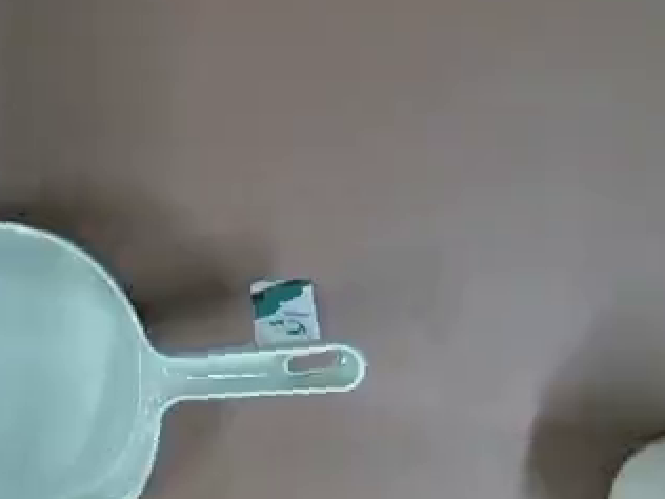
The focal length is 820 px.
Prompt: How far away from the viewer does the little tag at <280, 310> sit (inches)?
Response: About 21.3 inches.

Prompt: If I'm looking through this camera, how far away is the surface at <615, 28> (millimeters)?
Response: The depth is 571 millimeters.

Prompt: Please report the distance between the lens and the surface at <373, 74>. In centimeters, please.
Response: The camera is 54.9 centimeters from the surface at <373, 74>.

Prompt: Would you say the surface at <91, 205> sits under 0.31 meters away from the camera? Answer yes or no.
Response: No.

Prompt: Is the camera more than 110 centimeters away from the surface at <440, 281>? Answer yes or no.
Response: No.

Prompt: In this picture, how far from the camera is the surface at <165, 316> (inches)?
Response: I'd estimate 21.7 inches.

